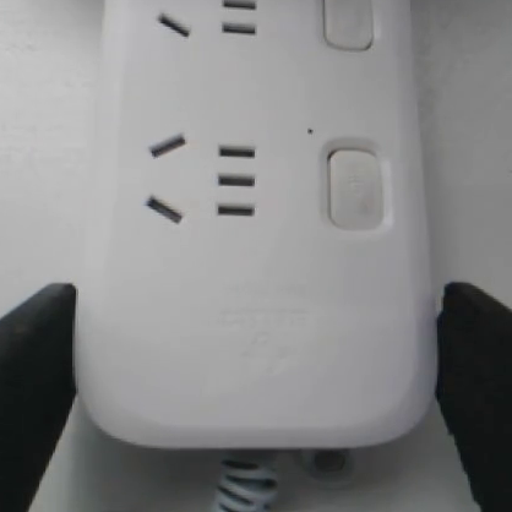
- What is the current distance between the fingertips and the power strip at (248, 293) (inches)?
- 0.6in
